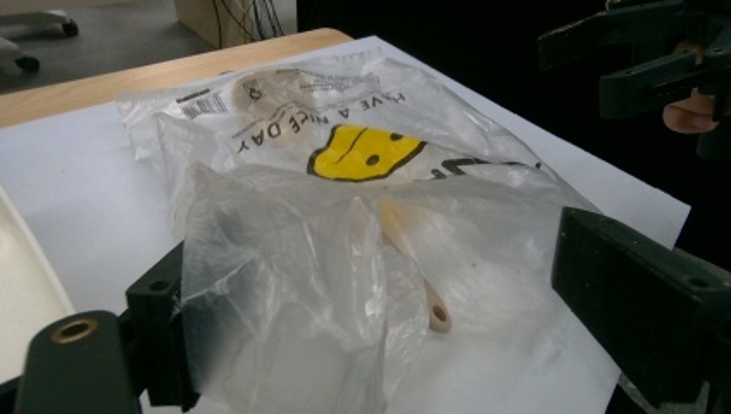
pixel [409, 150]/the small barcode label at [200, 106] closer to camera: pixel [409, 150]
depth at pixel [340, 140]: 317 mm
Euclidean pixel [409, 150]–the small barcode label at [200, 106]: 195 mm
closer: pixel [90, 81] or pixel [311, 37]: pixel [90, 81]
